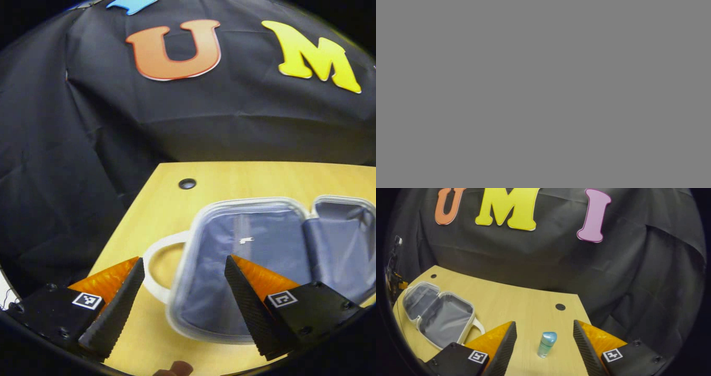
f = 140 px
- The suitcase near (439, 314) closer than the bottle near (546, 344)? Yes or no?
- no
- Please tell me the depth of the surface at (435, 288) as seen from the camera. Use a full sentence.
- The surface at (435, 288) appears at a camera distance of 22 inches.
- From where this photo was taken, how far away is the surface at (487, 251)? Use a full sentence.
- From the lens, the surface at (487, 251) is about 27 inches away.
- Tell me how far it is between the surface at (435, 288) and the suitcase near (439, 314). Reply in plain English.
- Straight-line distance, the surface at (435, 288) to the suitcase near (439, 314): 8 inches.
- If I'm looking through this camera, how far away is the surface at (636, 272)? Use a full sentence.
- The camera's distance to the surface at (636, 272) comes out to 33 inches.
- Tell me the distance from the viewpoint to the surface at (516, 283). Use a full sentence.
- The z-distance from the camera to the surface at (516, 283) is 32 inches.
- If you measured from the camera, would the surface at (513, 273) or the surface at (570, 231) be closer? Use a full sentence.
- Of the surface at (513, 273) and the surface at (570, 231), the one in front from the camera's view is the surface at (570, 231).
